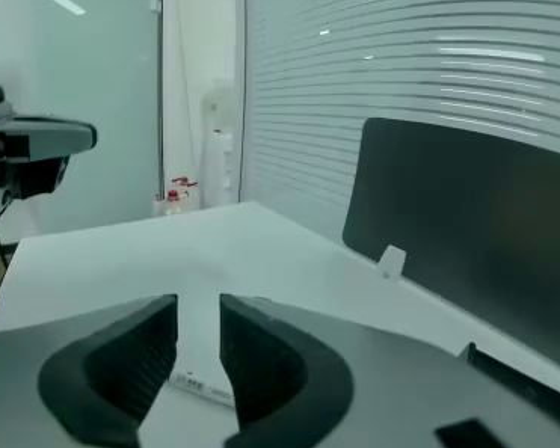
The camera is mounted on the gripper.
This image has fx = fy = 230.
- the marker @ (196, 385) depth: 7.6 in
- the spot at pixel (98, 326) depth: 2.2 in
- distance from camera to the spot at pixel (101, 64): 33.3 in
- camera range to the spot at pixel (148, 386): 2.9 in
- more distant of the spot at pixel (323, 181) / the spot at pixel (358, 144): The spot at pixel (323, 181)
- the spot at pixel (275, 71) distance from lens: 20.1 in
